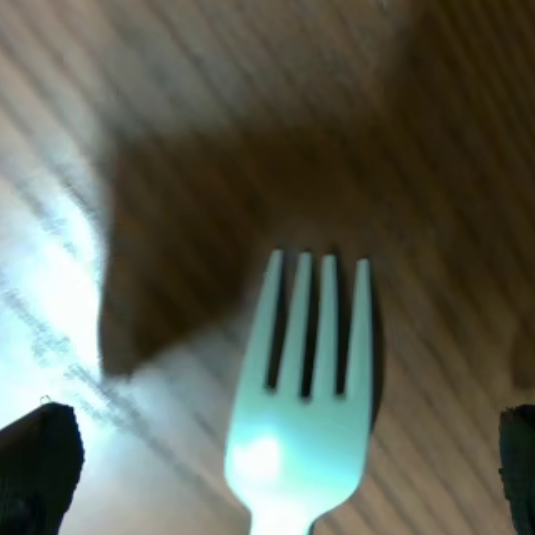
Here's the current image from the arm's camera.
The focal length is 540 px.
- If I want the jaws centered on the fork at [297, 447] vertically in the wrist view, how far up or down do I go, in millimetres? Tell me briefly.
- About 4 millimetres down.
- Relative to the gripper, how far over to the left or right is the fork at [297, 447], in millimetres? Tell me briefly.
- Probably 4 millimetres right.
